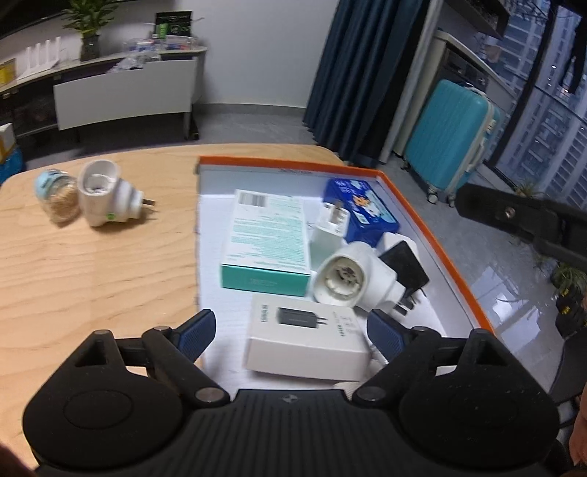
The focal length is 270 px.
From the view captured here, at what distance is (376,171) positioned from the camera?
32.9 centimetres

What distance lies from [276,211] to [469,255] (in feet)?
3.670

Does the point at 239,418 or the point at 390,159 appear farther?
the point at 390,159

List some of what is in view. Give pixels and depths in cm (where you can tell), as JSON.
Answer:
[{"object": "orange tray", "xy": [429, 239], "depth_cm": 25.9}, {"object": "white charger box", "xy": [306, 338]}]

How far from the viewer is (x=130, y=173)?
301mm

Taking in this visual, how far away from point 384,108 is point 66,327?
1282mm

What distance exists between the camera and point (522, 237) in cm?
8.1

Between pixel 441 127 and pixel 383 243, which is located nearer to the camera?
pixel 383 243

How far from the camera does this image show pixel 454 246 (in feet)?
3.406

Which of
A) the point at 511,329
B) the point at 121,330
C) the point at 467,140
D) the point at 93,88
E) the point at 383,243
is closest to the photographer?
the point at 121,330

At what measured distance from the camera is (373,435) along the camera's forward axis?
1.79 inches

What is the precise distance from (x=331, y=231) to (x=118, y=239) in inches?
7.87

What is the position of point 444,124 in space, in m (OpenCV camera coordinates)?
(0.745, -0.614, 1.080)

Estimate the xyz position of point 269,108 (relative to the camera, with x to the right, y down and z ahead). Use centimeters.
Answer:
(-13.9, -88.3, 153.3)

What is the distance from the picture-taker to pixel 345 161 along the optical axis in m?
1.287

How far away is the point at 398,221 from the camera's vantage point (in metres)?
0.296

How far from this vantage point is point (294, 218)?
0.807ft

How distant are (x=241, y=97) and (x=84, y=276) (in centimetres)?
155.9
